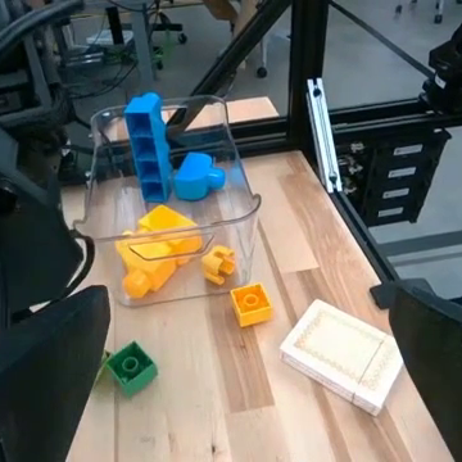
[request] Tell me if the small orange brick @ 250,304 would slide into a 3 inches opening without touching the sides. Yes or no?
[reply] Yes.
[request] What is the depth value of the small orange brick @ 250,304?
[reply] Roughly 15.6 inches.
